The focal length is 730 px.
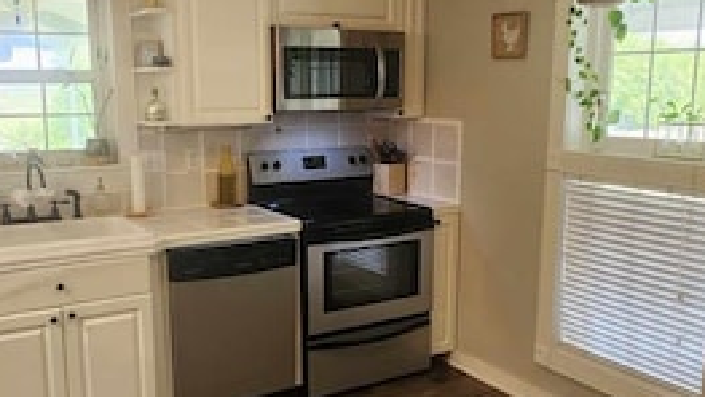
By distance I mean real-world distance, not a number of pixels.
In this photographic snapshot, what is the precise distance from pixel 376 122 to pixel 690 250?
6.29ft

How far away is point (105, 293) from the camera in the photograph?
2841 mm

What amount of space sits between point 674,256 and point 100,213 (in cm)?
248

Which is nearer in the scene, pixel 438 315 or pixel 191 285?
pixel 191 285

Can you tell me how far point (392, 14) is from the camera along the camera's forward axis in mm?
3783

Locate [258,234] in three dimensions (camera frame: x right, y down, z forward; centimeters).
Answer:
(-42, 16, 318)

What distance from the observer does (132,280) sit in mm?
2896

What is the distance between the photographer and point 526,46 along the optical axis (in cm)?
332

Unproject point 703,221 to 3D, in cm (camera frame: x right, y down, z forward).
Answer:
(126, 9, 270)

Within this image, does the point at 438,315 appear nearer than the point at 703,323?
No

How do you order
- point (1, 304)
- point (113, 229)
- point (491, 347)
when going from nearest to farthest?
1. point (1, 304)
2. point (113, 229)
3. point (491, 347)

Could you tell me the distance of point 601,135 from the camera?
3040mm

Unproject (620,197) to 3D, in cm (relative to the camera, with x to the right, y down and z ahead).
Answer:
(107, 0, 298)

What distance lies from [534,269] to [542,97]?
0.78 m

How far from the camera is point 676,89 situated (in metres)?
2.78

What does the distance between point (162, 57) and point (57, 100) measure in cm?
54

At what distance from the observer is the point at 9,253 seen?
2606 millimetres

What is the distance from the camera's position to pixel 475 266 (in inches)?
147

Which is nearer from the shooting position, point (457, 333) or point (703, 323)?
point (703, 323)

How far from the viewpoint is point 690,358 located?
277 centimetres

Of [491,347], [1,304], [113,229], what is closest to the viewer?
[1,304]

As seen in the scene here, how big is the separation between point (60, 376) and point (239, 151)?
1455mm

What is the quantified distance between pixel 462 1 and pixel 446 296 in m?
1.49
